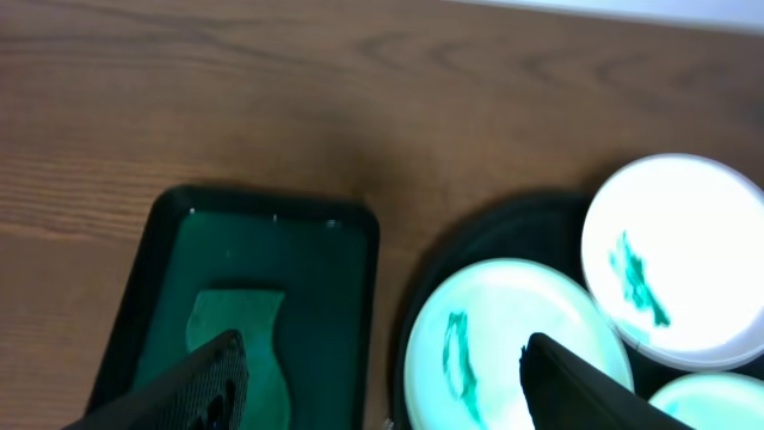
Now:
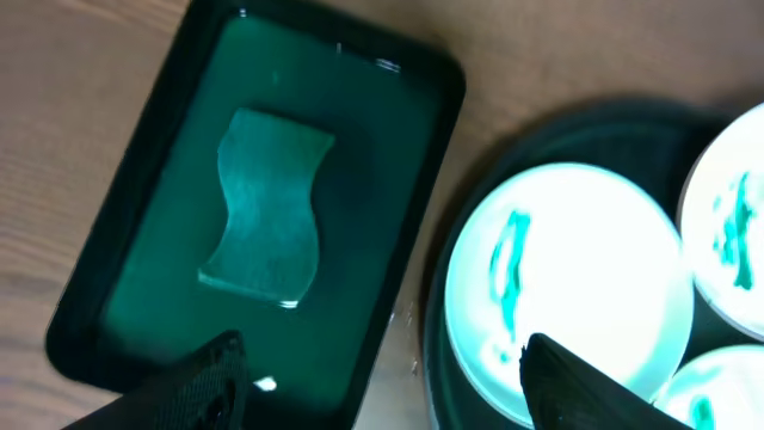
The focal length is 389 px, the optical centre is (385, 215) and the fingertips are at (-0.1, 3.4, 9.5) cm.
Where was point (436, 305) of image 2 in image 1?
[402, 418]
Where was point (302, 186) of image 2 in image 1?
[263, 343]
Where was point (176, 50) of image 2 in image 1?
[142, 252]
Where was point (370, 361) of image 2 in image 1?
out of view
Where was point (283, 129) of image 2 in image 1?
[239, 298]
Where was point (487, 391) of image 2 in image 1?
out of view
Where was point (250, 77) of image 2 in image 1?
[206, 259]
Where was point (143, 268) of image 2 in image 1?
out of view
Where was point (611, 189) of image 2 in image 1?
[524, 274]
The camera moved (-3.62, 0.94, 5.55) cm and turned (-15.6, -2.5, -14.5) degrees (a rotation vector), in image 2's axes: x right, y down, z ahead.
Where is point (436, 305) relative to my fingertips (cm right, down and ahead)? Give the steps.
Match in image 1: (402, 418)
Lens distortion: small
Corrected for the turn = (402, 418) rotated by (15.6, 2.5, 14.5) degrees = (383, 298)
Disparity in x = 383 - 436 = -53 px
Pixels from centre = 383 - 385 = -2 px
Depth = (focal length × move right - pixels from centre × move ahead) / disparity = (389 × (-3.62) - (-2) × 5.55) / (-53) = (-1408.18 - (-11.1)) / (-53) = -1397.08 / (-53) = 26.4 cm
Right of the camera = (x - centre x) × depth / focal length = (436 - 385) × 26.4 / 389 = 3.5 cm
Down from the camera = (y - centre y) × depth / focal length = (305 - 215) × 26.4 / 389 = 6.1 cm
From the fingertips = (right, down, depth) - fingertips = (3.5, 6.1, 26.4) - (-0.1, 3.4, 9.5) = (3.6, 2.7, 16.9) cm
If I closed now, would that point be between the fingertips? no
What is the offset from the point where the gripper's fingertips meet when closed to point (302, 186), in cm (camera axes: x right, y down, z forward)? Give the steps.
Match in image 1: (263, 343)
Lens distortion: small
Corrected for the turn = (263, 343) rotated by (15.6, 2.5, 14.5) degrees = (272, 203)
Disparity in x = 272 - 302 = -30 px
Pixels from centre = 272 - 385 = -113 px
Depth = (focal length × move right - pixels from centre × move ahead) / disparity = (389 × (-3.62) - (-113) × 5.55) / (-30) = (-1408.18 - (-627.15)) / (-30) = -781.03 / (-30) = 26.0 cm
Right of the camera = (x - centre x) × depth / focal length = (302 - 385) × 26.0 / 389 = -5.5 cm
Down from the camera = (y - centre y) × depth / focal length = (186 - 215) × 26.0 / 389 = -1.9 cm
From the fingertips = (right, down, depth) - fingertips = (-5.5, -1.9, 26.0) - (-0.1, 3.4, 9.5) = (-5.4, -5.3, 16.5) cm
If I closed now, would that point be between the fingertips? no
